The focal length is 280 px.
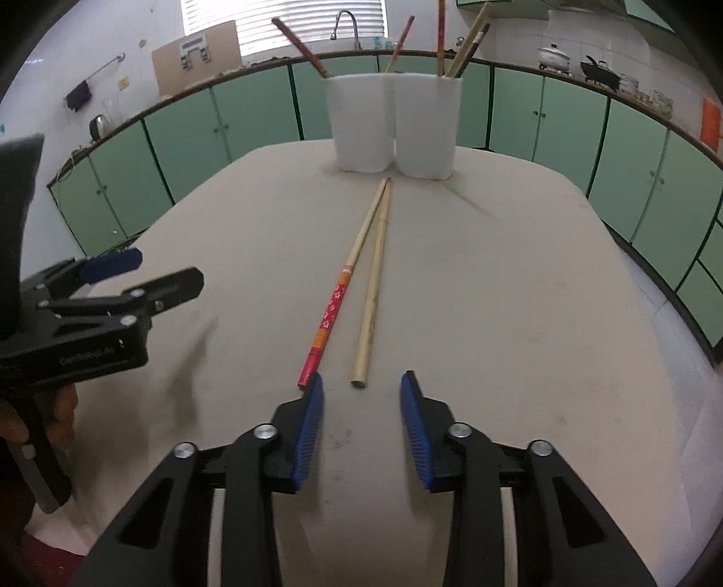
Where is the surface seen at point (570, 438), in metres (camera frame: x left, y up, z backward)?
(-0.102, -0.064, -0.095)

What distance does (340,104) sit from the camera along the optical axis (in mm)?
239

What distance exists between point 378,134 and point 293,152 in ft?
0.63

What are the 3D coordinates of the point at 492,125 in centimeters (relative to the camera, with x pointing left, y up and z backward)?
(-97.1, 135.0, -155.8)

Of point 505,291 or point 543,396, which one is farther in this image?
point 505,291

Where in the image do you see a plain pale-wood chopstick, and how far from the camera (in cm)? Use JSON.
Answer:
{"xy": [374, 289], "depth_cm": 16.9}

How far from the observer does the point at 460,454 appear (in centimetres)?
6.8

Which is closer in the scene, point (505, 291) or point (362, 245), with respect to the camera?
point (505, 291)

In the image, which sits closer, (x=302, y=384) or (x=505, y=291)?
(x=302, y=384)

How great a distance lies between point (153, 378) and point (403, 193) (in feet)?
0.87

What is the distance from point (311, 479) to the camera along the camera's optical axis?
0.10 meters

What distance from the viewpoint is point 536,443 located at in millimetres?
63

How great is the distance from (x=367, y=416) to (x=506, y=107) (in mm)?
2125

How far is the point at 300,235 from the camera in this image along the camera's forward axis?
0.22 m

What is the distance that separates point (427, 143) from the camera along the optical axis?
0.25m

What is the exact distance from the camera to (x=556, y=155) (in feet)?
3.81

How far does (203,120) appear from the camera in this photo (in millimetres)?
1062

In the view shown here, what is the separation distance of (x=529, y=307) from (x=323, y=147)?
391 mm
